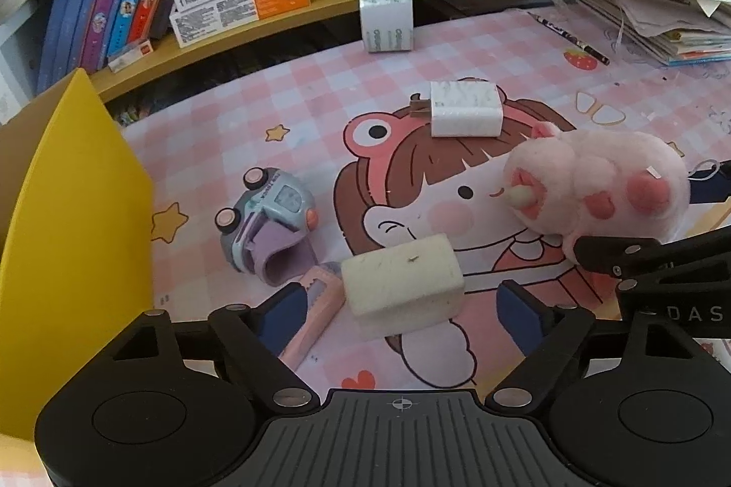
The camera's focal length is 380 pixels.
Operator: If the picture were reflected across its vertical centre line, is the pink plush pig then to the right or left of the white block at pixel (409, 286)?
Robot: left
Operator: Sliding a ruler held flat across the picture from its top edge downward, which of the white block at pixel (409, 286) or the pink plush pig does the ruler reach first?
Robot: the pink plush pig
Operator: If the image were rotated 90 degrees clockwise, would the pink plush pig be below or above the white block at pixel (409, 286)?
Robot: below
